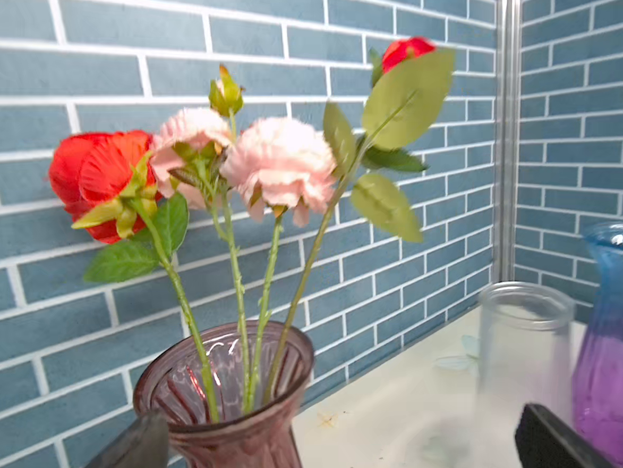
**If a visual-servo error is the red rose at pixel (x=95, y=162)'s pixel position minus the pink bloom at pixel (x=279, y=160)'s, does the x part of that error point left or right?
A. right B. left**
B

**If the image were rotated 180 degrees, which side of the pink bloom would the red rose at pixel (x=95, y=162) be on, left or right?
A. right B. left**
A

